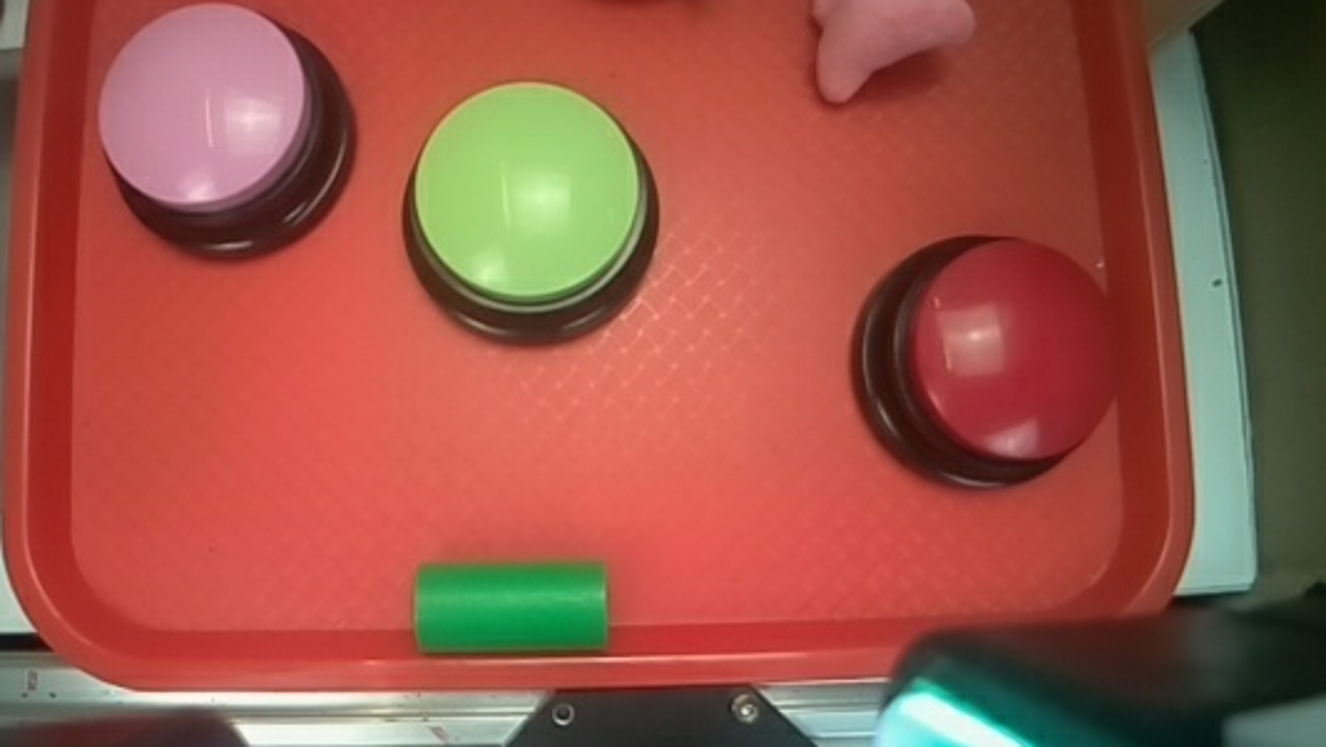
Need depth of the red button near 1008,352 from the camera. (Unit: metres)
0.255 m
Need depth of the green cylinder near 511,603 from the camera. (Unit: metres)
0.255 m
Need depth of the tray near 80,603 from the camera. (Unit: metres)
0.273 m
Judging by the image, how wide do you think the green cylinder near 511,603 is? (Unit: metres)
0.029 m
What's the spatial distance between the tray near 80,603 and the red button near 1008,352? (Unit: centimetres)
31.8 cm
